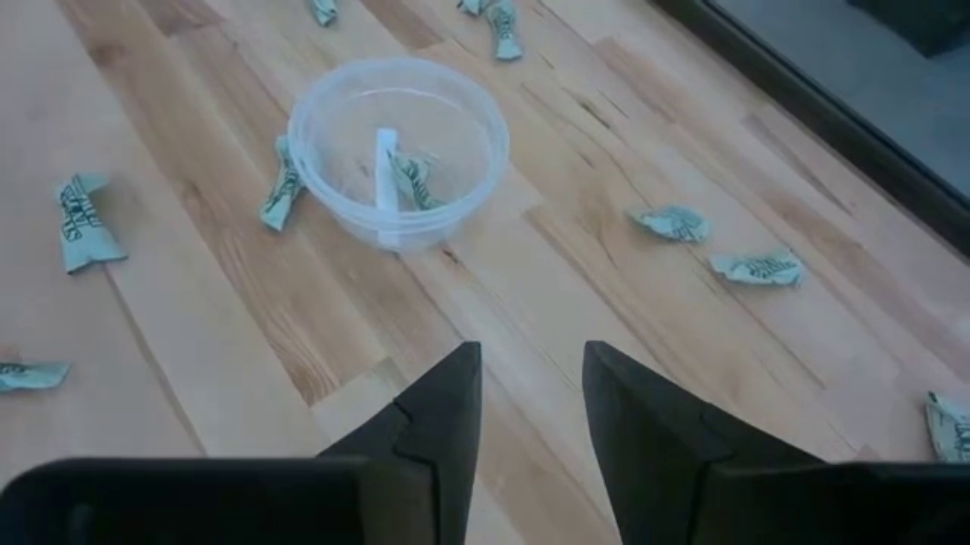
How far must the end effector travel sideways and vertically to aim directly at the cup at pixel <397, 149>?
Left: 6.6 cm / up: 2.2 cm.
If the end effector travels 50 cm straight along where it's pointed, does it stop short of the cup at pixel <397, 149>? True or false?
False.
